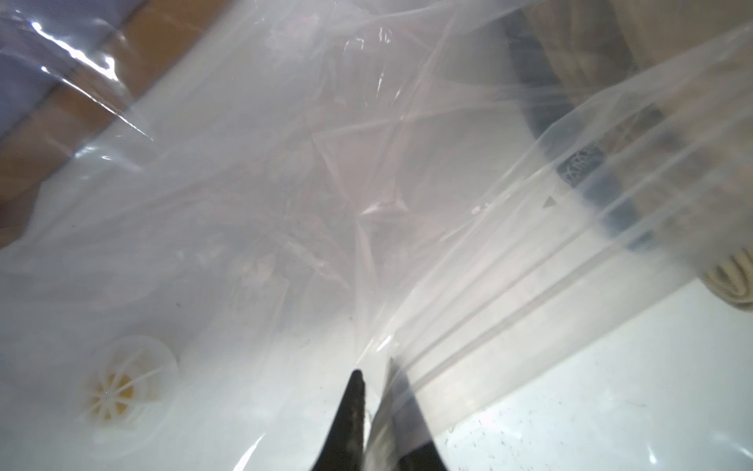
Tell me which way, left or right, the TCP should go for the round valve seen at (x=126, y=387).
Confirmed: left.
Please report the distance between the lens and the round valve seen at (x=126, y=387). Roughly is fine.
I'd estimate 151 mm.
